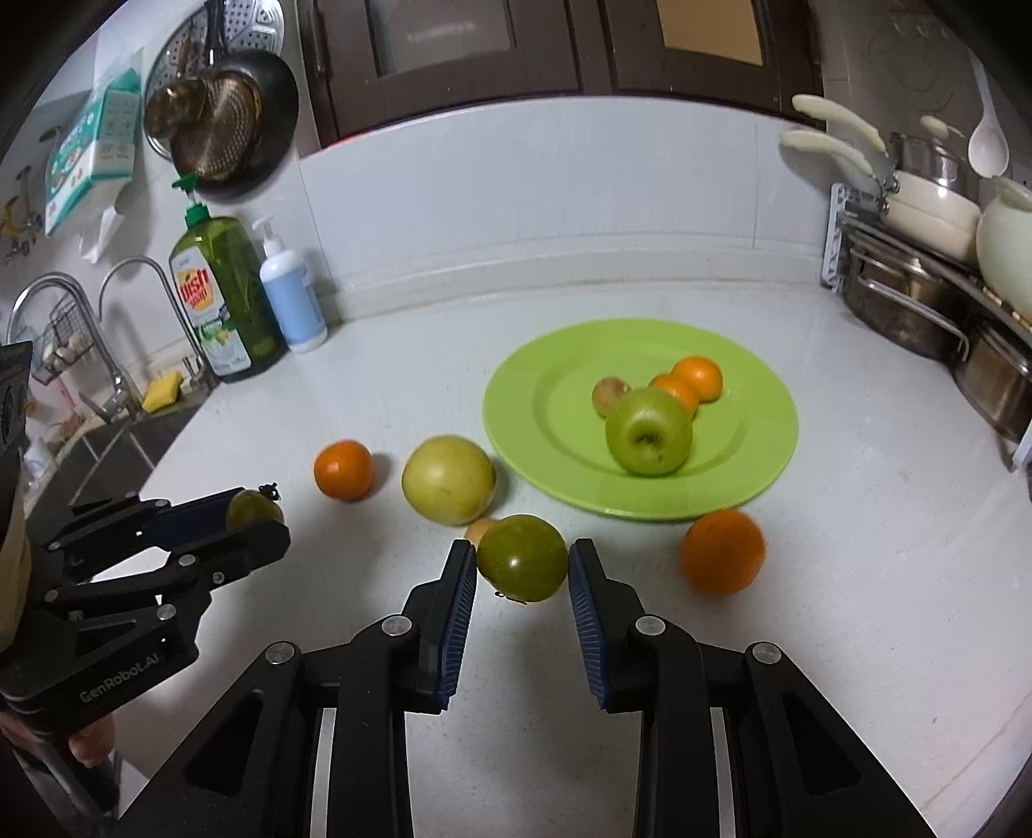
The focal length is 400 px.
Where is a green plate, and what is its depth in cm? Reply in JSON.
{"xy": [542, 426], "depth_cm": 26.3}
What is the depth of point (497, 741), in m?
0.131
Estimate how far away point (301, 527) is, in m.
0.233
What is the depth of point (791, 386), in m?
0.276
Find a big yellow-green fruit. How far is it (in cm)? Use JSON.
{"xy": [449, 478], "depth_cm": 19.5}
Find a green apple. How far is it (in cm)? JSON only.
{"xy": [646, 426], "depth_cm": 19.8}
